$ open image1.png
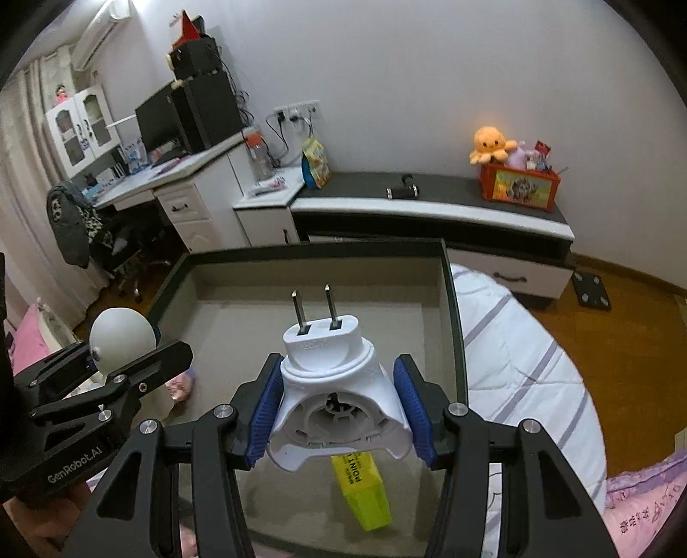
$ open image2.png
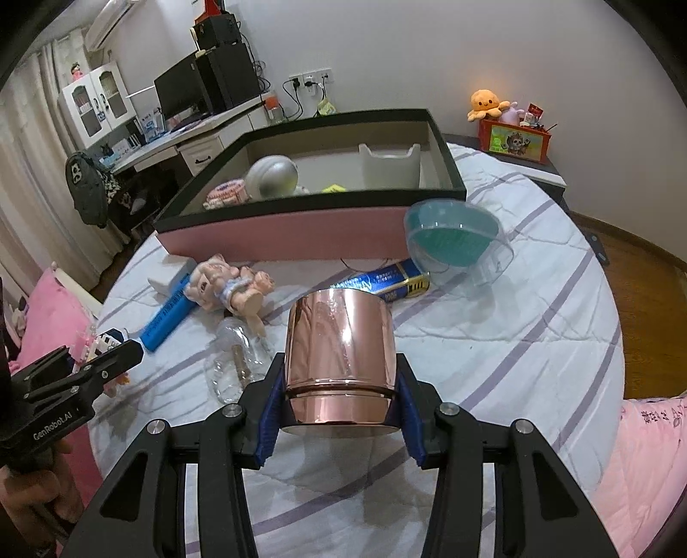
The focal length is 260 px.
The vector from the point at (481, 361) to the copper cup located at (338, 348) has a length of nine centimetres.
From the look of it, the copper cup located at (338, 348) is nine centimetres from the camera.
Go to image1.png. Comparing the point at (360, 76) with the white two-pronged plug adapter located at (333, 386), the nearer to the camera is the white two-pronged plug adapter located at (333, 386).
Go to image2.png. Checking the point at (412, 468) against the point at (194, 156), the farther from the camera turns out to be the point at (194, 156).
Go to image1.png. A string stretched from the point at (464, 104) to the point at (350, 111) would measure fifty-one centimetres.
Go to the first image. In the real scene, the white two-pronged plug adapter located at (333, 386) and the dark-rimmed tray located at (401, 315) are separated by sixteen centimetres, point to point.
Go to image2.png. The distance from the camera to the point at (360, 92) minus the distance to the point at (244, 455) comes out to one hundred centimetres.
